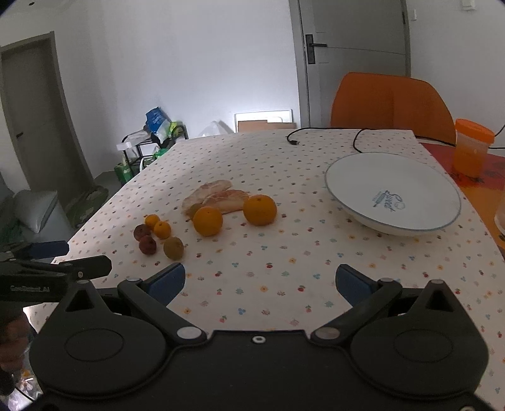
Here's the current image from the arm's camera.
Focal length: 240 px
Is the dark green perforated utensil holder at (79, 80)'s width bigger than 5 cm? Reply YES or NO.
I don't see the dark green perforated utensil holder anywhere in the frame.
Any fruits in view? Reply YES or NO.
YES.
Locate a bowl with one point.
(394, 215)
